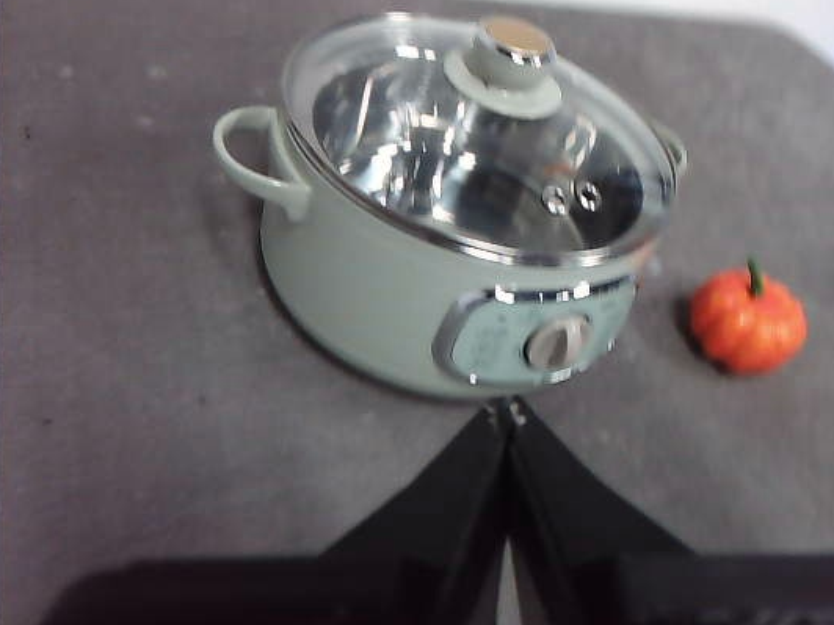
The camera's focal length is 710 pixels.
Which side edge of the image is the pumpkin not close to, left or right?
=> left
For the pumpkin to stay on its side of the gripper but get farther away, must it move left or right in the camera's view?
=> right
